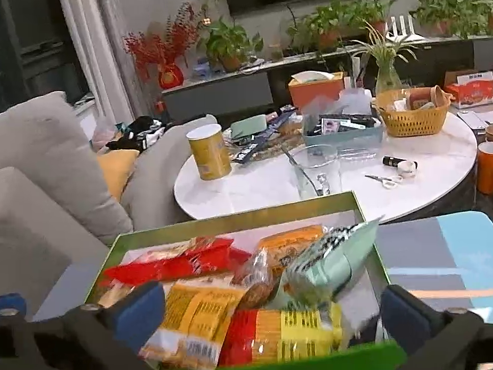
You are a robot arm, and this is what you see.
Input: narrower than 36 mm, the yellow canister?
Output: No
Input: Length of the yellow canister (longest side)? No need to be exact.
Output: 131 mm
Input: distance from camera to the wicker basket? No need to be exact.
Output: 826 mm
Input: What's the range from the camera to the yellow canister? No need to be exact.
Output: 864 mm
